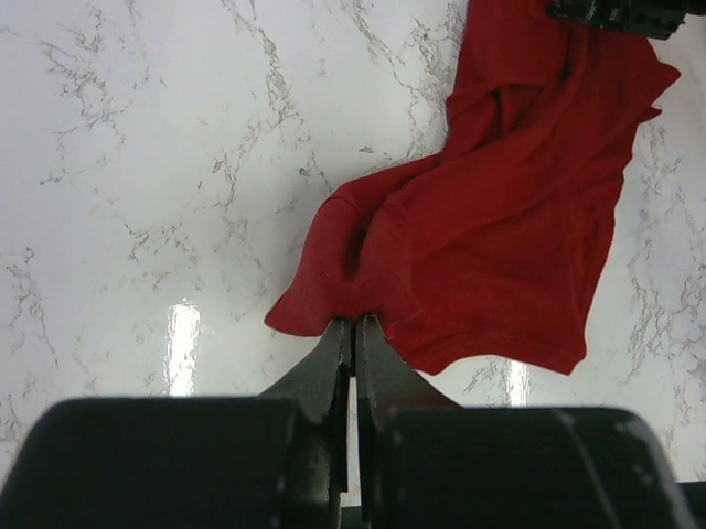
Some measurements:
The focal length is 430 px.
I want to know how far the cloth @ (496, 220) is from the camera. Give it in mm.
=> 402
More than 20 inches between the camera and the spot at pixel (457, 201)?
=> Nope.
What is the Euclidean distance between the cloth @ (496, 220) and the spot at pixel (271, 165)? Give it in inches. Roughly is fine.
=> 8
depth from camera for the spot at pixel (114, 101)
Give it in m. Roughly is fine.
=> 0.34
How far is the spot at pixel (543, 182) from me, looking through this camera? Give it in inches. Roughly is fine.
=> 16
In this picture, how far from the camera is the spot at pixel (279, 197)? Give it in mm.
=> 370
